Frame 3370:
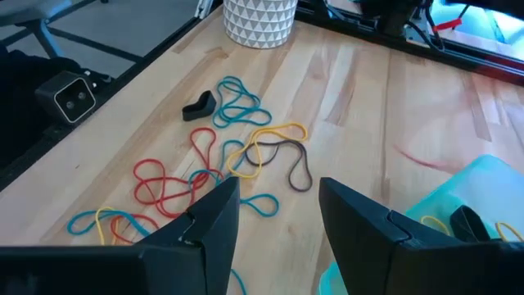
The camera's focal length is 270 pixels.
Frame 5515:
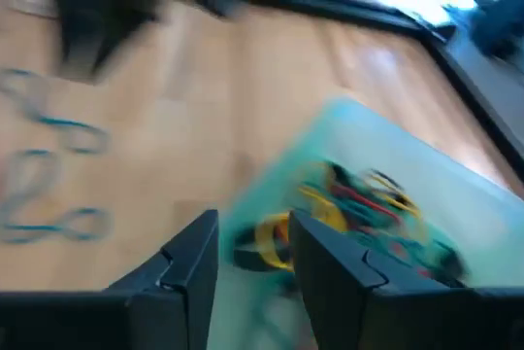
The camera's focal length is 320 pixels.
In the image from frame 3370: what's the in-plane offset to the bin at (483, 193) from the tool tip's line 27.1 cm to the right, 11.8 cm down
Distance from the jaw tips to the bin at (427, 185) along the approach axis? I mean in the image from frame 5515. approx. 21.6 cm
